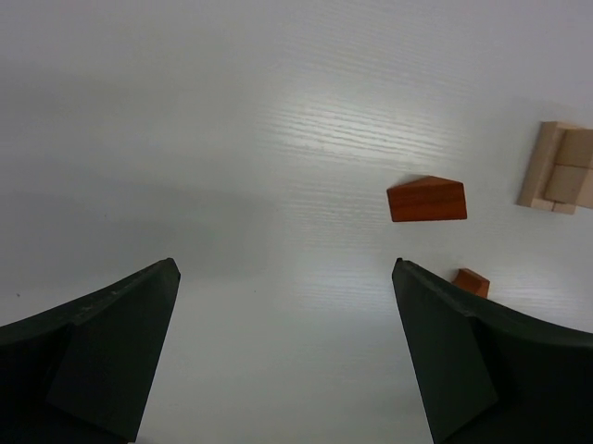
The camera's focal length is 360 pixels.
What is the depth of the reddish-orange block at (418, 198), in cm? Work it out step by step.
Real span ≈ 5.8 cm
Edges: (388, 200), (464, 197)
Apparent span = √((464 − 388)² + (200 − 197)²) = 76 px
Distance from the camera = focal length × real span / apparent span = 360 × 5.8 / 76 = 27.5 cm
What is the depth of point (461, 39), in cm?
27.9
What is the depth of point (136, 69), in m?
0.239
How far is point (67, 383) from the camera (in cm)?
7.8
